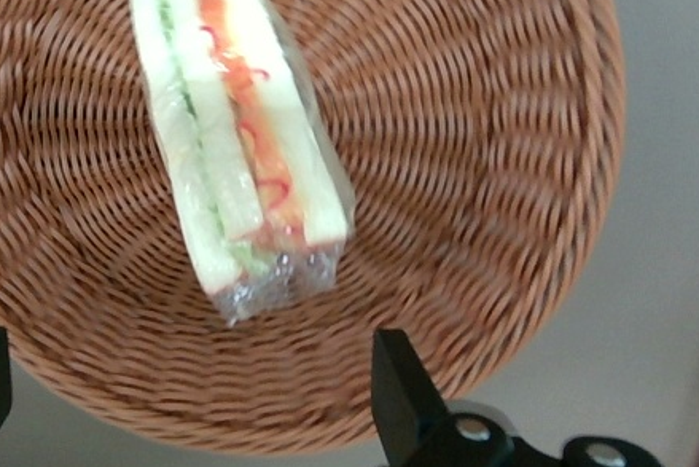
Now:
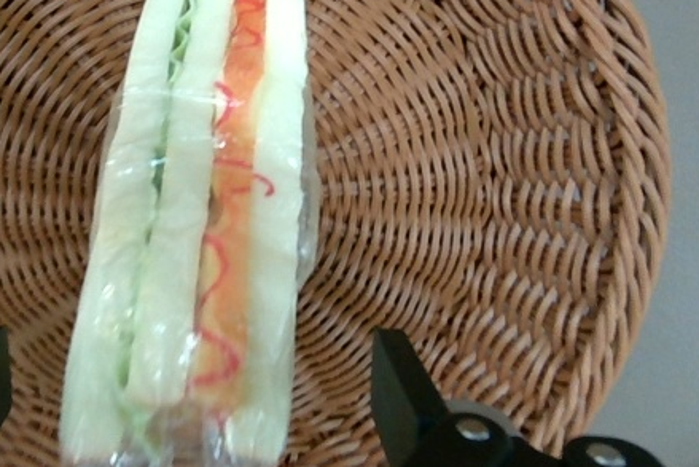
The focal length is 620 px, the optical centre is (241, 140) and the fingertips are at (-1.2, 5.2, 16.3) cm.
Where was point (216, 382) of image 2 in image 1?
[281, 204]
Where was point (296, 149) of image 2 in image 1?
[275, 41]
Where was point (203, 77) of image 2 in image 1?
[189, 29]
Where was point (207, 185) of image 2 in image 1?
[224, 94]
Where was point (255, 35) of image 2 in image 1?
out of view
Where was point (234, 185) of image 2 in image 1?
[240, 84]
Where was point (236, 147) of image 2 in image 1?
[231, 61]
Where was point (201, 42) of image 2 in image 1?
[179, 8]
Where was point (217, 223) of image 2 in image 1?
[241, 114]
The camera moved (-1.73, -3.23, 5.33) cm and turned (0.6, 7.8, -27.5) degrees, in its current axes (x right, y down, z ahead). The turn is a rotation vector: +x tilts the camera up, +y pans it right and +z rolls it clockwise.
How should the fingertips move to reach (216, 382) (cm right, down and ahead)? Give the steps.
Same point in image 1: (281, 204)
Lens distortion: small
With the camera's turn undone = (281, 204) rotated by (-0.6, -7.8, 27.5) degrees = (164, 202)
Shift in y = 202 - 382 = -180 px
Pixels from centre = 202 - 140 = 62 px
Depth = (focal length · move down - pixels from centre · move ahead) / shift = (620 · (-3.23) - 62 · 5.33) / (-180) = (-2002.6 - 330.46) / (-180) = -2333.06 / (-180) = 13.0 cm
Right of the camera = (x - centre x) · depth / focal length = (216 - 241) · 13.0 / 620 = -0.5 cm
Down from the camera = (y - centre y) · depth / focal length = (382 - 140) · 13.0 / 620 = 5.1 cm
From the fingertips = (right, down, depth) - fingertips = (-0.5, 5.1, 13.0) - (-1.2, 5.2, 16.3) = (0.7, -0.1, -3.3) cm
Between the fingers? maybe
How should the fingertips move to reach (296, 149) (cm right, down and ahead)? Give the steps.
Same point in image 1: (275, 41)
Lens distortion: small
With the camera's turn undone = (275, 41) rotated by (-0.6, -7.8, 27.5) degrees = (234, 55)
Shift in y = 55 - 149 = -94 px
Pixels from centre = 55 - 140 = -85 px
Depth = (focal length · move down - pixels from centre · move ahead) / shift = (620 · (-3.23) - (-85) · 5.33) / (-94) = (-2002.6 - (-453.05)) / (-94) = -1549.55 / (-94) = 16.5 cm
Right of the camera = (x - centre x) · depth / focal length = (296 - 241) · 16.5 / 620 = 1.5 cm
Down from the camera = (y - centre y) · depth / focal length = (149 - 140) · 16.5 / 620 = 0.2 cm
From the fingertips = (right, down, depth) - fingertips = (1.5, 0.2, 16.5) - (-1.2, 5.2, 16.3) = (2.7, -5.0, 0.2) cm
Between the fingers? no
